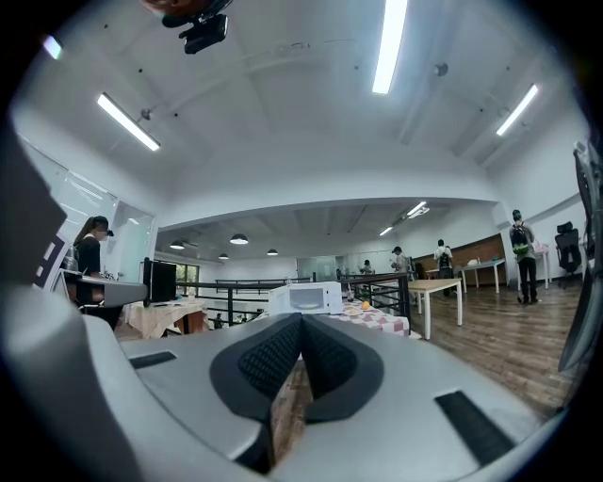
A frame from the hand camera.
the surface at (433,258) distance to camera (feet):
11.6
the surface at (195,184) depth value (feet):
7.6
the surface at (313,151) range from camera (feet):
7.0
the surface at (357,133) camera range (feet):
6.7
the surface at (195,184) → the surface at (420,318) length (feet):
17.3
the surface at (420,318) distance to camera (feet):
7.2
